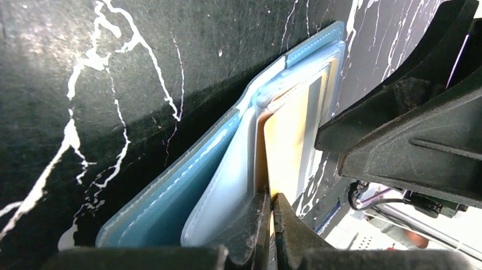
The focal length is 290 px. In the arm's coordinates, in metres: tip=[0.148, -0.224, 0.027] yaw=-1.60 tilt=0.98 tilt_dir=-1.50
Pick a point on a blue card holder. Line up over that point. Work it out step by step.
Blue card holder: pixel (146, 224)
Spot straight below the gripper: (249, 182)
Offset right in the image ≈ -0.057 m
Offset up in the image ≈ 0.041 m (measured parallel to the ground, though from here the point appears below the landing spot)
Image right, in the arm's axes = (cos(yaw), sin(yaw)) = (cos(-1.60), sin(-1.60)) = (-0.029, -1.000)
Image up, in the arm's axes = (-sin(yaw), cos(yaw)) = (1.000, -0.029)
Move = offset right × image right + offset up × image up = -0.057 × (-0.029, -1.000) + 0.041 × (1.000, -0.029) = (0.043, 0.056) m
New position = tip + move = (0.148, -0.224) + (0.043, 0.056) = (0.191, -0.168) m
Length of the move = √(0.043² + 0.056²) = 0.071 m
Lined up before moving (within 0.02 m)? 0.071 ≥ 0.02, so no
